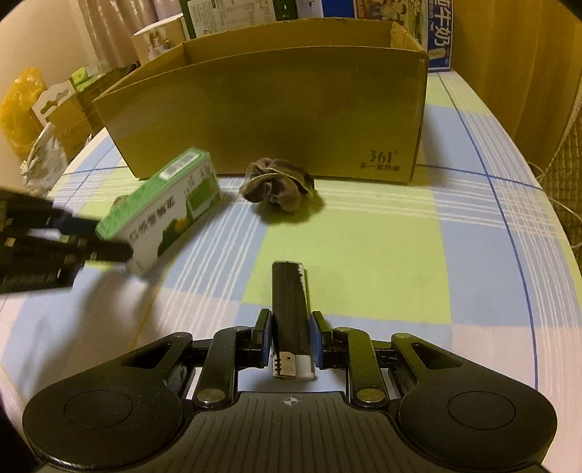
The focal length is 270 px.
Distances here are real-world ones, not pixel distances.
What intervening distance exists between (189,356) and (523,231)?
0.28 meters

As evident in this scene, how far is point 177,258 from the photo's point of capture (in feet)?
0.73

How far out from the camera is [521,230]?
0.19 meters

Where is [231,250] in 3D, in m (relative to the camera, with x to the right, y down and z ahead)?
(-0.049, 0.000, 0.220)

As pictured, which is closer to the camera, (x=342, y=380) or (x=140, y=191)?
(x=342, y=380)

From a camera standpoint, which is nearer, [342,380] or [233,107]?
[342,380]

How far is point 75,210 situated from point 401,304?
429 mm

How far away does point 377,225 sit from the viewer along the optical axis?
216 mm

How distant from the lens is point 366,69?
6.22 inches

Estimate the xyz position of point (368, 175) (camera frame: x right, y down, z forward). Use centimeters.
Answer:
(7.3, -7.1, 24.2)

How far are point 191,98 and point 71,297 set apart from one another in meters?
0.23

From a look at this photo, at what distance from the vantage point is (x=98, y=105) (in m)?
0.22

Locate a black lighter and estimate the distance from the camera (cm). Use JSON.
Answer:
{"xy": [291, 309], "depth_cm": 14.9}

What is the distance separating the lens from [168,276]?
0.21m

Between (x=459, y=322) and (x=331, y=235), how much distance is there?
0.12 metres

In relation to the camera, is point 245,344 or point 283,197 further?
point 283,197

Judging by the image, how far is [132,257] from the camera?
0.19 meters

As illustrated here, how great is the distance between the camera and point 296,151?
237mm
